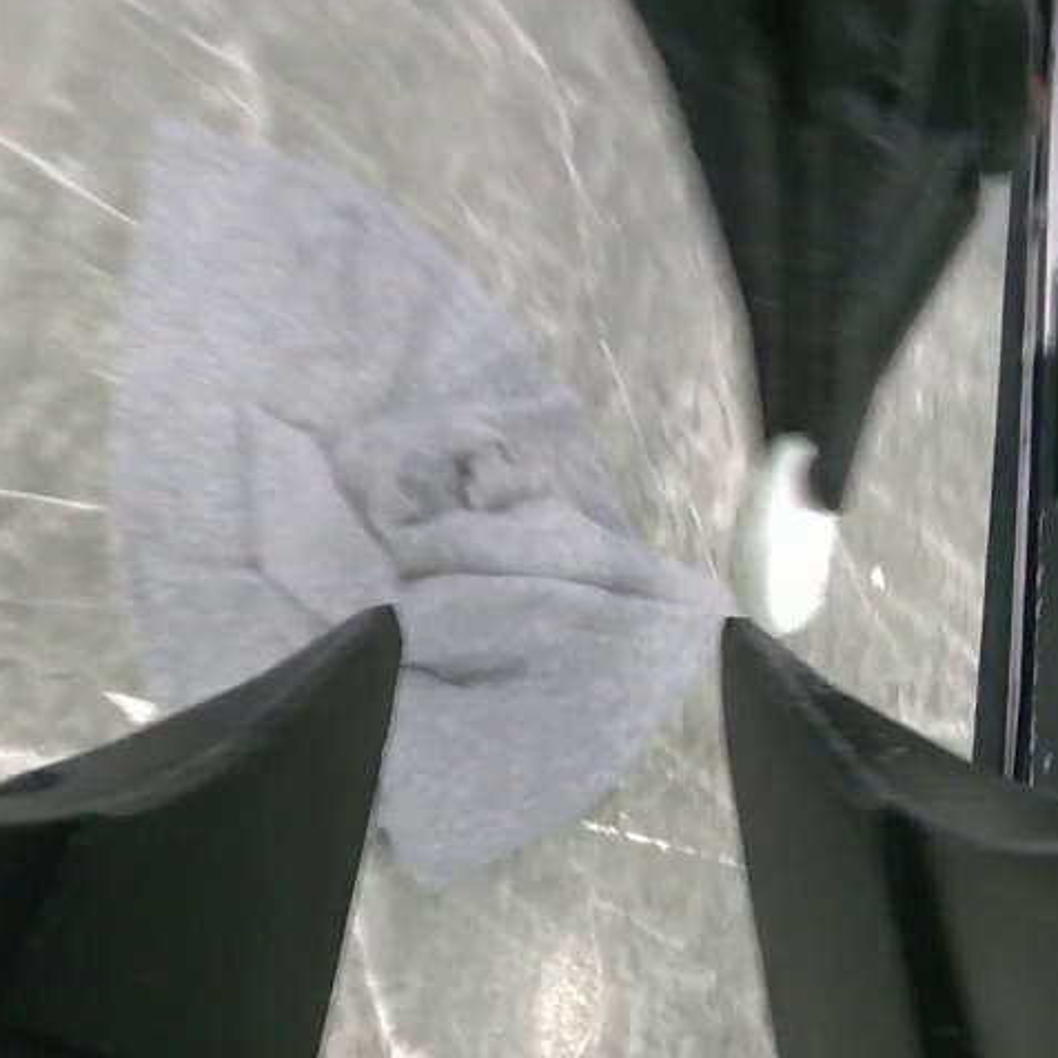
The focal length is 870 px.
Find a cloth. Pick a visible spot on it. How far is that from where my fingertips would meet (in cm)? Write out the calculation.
Where the fingertips would meet: pixel (556, 634), depth ≈ 14.9 cm
Cloth: pixel (344, 438), depth ≈ 40.3 cm
Ahead = object depth - fingertip depth = 40.3 - 14.9 = 25.4 cm
Right of the fingertips ≈ -10.8 cm
Down from the fingertips ≈ -6.1 cm
Distance = sqrt(ahead^2 + right^2 + down^2) = sqrt(25.4^2 + (-10.8)^2 + (-6.1)^2) = 28.3 cm
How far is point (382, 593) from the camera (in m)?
0.339
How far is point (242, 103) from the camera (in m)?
0.472
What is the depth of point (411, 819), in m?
0.333
